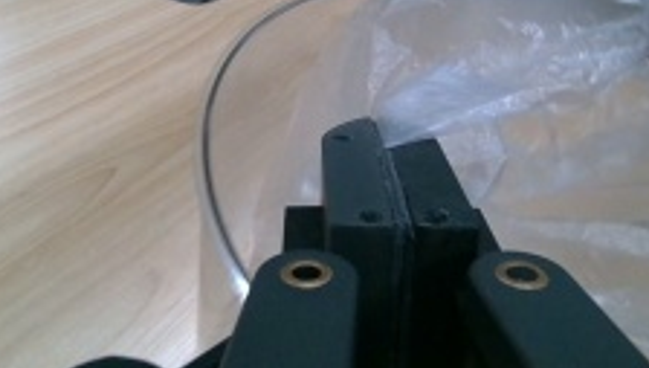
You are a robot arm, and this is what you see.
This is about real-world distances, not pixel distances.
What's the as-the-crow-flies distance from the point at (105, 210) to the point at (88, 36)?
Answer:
roughly 13.5 centimeters
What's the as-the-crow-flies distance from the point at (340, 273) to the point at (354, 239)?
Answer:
roughly 1.0 centimeters
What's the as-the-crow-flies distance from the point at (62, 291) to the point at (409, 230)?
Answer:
roughly 24.0 centimeters
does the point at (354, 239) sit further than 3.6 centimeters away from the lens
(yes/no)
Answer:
yes
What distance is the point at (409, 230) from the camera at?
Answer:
roughly 8.3 centimeters
